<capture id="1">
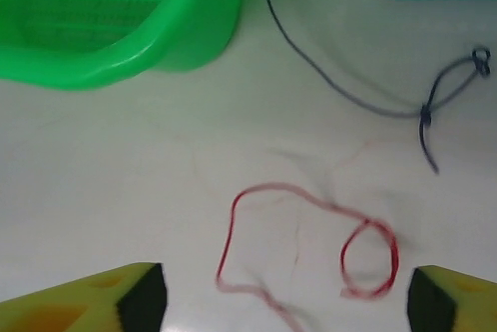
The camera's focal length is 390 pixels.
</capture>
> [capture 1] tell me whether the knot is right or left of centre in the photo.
right
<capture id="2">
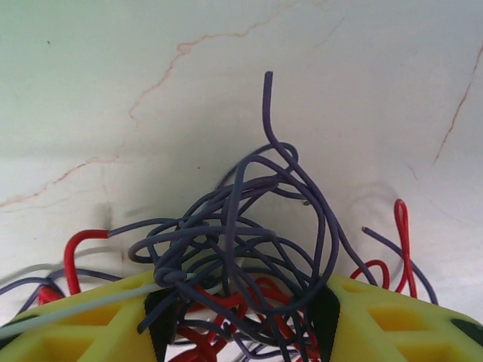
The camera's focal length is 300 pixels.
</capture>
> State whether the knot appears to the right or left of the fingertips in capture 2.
left
